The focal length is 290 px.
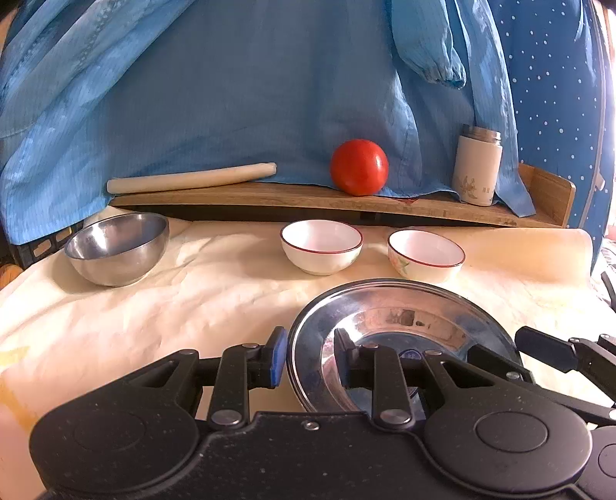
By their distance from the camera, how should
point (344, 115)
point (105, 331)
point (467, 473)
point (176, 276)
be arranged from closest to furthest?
point (467, 473)
point (105, 331)
point (176, 276)
point (344, 115)

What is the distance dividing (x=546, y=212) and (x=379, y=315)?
1.287 ft

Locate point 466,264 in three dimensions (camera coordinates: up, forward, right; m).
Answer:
(0.000, 0.339, 0.203)

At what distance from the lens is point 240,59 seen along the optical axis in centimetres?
30.1

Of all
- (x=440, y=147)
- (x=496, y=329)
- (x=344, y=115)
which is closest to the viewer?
(x=496, y=329)

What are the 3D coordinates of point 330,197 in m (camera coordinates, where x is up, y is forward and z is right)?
(0.077, 0.326, 0.021)

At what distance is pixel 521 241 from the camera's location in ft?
1.042

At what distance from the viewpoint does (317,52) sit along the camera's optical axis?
11.77 inches

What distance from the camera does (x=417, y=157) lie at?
0.367 meters

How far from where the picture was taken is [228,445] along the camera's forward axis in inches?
1.97

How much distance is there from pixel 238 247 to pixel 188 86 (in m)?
0.232

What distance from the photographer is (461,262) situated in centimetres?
27.1

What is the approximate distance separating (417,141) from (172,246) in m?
0.355

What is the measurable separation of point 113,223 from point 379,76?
36.9cm

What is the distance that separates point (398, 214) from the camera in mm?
363

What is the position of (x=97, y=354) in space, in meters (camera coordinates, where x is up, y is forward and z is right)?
(-0.070, 0.171, -0.167)

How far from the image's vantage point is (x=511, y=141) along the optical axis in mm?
337

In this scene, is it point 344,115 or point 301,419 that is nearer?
point 301,419

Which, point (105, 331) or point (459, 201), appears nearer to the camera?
point (105, 331)

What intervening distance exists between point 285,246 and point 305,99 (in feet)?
0.673

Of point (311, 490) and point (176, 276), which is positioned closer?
point (311, 490)

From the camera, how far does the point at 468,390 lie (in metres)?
0.065

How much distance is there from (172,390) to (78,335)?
0.195 metres
